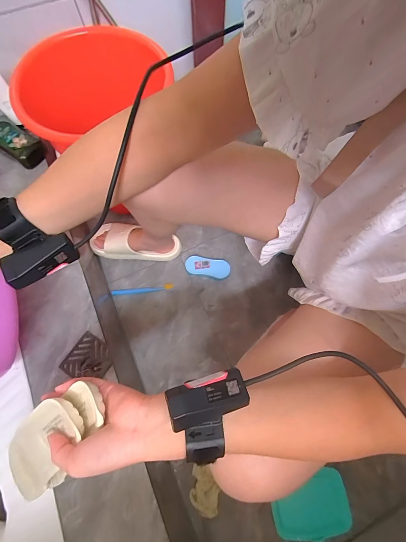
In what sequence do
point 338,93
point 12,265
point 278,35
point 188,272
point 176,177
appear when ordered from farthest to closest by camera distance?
1. point 188,272
2. point 176,177
3. point 12,265
4. point 338,93
5. point 278,35

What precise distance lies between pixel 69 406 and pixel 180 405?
139 mm

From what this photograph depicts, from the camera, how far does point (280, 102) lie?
0.684 ft

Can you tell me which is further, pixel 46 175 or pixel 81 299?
pixel 81 299

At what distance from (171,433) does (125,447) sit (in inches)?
1.68

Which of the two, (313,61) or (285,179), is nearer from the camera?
(313,61)

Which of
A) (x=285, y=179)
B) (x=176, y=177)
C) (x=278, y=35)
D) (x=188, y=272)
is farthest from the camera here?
(x=188, y=272)

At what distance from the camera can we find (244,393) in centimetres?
23.2

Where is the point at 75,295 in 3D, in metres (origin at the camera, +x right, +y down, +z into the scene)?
(-0.279, 0.053, 0.585)

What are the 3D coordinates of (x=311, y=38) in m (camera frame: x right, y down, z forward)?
(0.072, -0.154, 0.172)

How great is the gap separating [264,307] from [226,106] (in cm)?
59.3

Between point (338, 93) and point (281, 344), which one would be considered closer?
point (338, 93)

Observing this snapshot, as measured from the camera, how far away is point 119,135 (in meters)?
0.268

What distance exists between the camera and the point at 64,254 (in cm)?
28.5

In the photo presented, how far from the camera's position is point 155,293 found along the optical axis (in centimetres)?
77.1

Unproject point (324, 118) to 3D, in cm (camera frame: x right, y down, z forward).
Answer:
(10.6, -13.2, 22.6)

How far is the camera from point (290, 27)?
17.5cm

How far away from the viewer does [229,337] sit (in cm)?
73.6

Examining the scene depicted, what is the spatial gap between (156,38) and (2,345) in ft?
2.948

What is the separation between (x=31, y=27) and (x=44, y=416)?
33.31 inches

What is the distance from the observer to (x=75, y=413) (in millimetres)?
273

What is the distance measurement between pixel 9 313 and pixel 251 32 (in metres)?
0.508

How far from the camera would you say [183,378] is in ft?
2.256
